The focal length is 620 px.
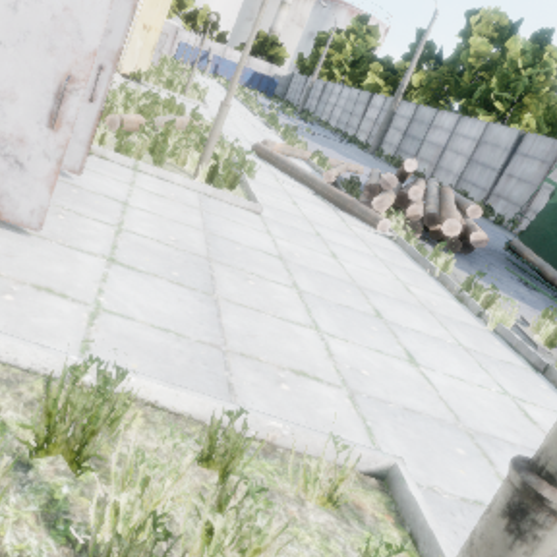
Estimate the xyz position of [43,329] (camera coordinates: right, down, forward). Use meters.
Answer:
(-1.48, 0.32, 3.73)

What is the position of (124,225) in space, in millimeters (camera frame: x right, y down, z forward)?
(-1632, -570, 6313)

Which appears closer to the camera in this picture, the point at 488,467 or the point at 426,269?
the point at 488,467

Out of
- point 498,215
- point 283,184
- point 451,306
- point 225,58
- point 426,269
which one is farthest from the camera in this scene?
point 225,58

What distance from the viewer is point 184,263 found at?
598 centimetres

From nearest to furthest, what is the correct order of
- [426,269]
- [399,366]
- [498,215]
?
1. [399,366]
2. [426,269]
3. [498,215]

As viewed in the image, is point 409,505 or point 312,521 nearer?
point 312,521

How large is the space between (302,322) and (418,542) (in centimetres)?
268

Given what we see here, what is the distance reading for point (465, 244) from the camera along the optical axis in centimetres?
1405

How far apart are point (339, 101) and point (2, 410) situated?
176 feet

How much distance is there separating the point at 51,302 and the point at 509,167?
26.7m

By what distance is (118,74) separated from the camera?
22726mm

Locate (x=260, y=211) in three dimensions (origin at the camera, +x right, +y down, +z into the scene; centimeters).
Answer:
(-32, -104, 946)

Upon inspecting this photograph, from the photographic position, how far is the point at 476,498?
166 inches

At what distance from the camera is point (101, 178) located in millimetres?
7665

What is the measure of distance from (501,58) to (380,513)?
3923 cm

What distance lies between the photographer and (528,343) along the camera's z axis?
8768 millimetres

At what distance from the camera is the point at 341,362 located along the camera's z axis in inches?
210

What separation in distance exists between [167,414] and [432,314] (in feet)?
17.2

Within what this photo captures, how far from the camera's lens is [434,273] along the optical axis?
411 inches

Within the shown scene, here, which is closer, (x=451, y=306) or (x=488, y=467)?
(x=488, y=467)

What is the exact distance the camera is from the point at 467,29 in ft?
132

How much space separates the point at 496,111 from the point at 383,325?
29861mm
